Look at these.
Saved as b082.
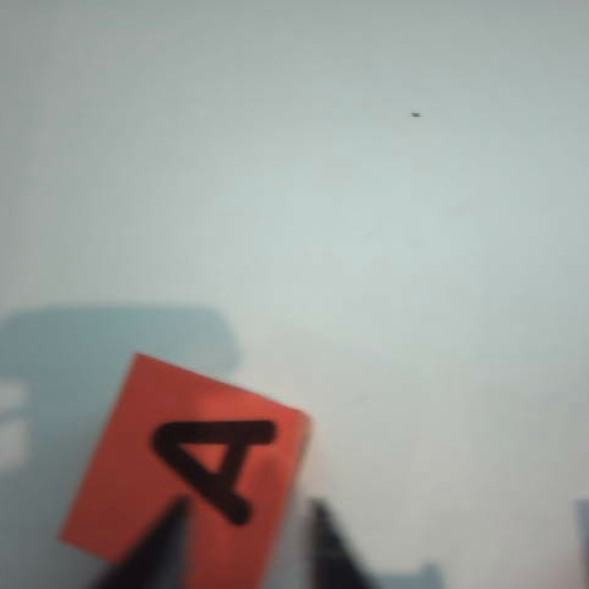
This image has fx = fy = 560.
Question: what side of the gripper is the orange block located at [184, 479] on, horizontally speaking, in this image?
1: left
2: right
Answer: 1: left

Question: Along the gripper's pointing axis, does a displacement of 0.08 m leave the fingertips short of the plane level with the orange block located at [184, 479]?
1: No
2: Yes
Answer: 1: No

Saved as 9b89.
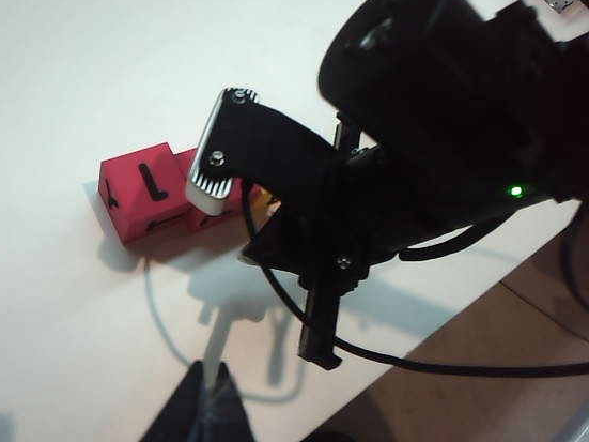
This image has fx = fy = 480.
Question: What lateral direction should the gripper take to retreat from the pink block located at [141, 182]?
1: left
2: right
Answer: 2: right

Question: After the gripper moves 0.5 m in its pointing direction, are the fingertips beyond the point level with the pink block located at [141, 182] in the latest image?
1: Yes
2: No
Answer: 1: Yes

